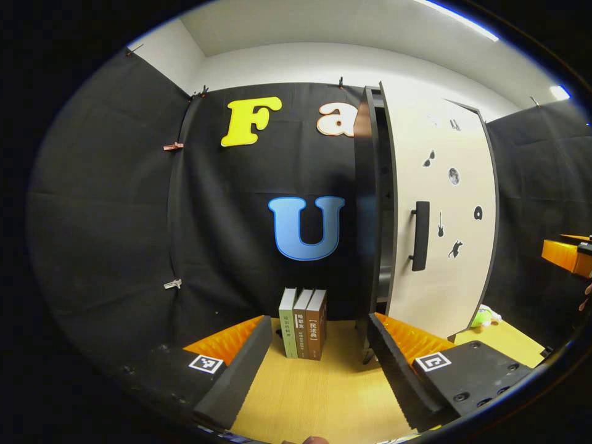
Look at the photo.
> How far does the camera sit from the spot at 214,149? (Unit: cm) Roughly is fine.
Looks like 83 centimeters.
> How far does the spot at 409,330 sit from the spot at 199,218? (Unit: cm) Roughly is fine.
My estimate is 91 centimeters.
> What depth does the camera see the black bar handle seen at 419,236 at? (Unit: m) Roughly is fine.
I'd say 0.33 meters.
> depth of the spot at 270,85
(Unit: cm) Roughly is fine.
I'd say 82 centimeters.
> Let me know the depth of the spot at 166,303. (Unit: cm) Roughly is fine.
I'd estimate 69 centimeters.
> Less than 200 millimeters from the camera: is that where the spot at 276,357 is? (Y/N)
N
